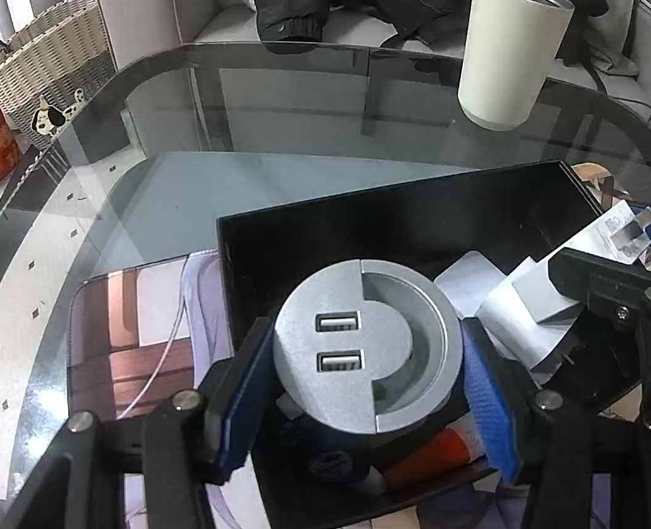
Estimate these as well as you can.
(1) Report the depth value at the surface at [302, 434]. Round it.
Solution: Depth: 13 cm.
(2) Report the depth value at the surface at [366, 456]. Round it.
Solution: Depth: 14 cm.
(3) Report the depth value at the surface at [418, 398]. Round it.
Solution: Depth: 10 cm.
(4) Report the depth value at the surface at [317, 320]. Round it.
Solution: Depth: 12 cm.
(5) Report the depth value at the surface at [231, 112]. Round it.
Solution: Depth: 34 cm.
(6) Report the depth value at the surface at [327, 155]. Round it.
Solution: Depth: 29 cm.
